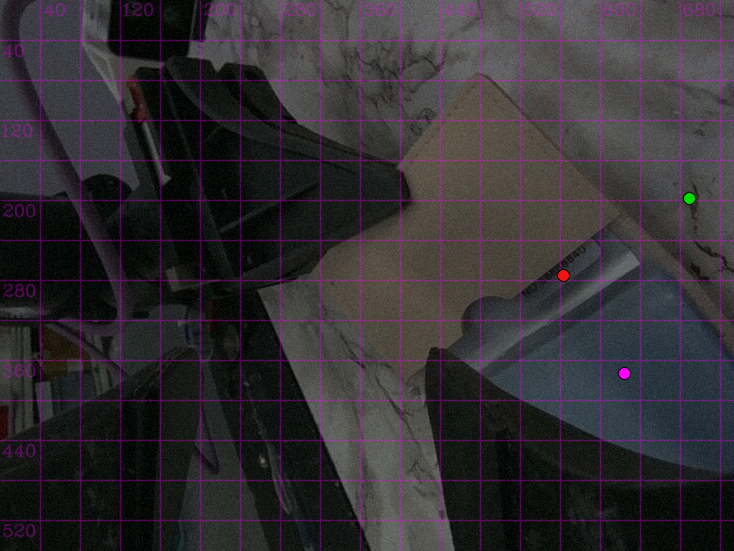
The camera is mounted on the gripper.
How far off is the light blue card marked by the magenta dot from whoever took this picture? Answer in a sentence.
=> It's roughly 18.0 centimeters from the lens.
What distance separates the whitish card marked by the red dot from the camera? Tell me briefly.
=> Somewhere near 17.2 centimeters.
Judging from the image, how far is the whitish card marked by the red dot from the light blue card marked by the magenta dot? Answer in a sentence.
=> It comes to 3.9 centimeters.
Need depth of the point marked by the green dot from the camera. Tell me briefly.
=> Looks like 16.8 centimeters.
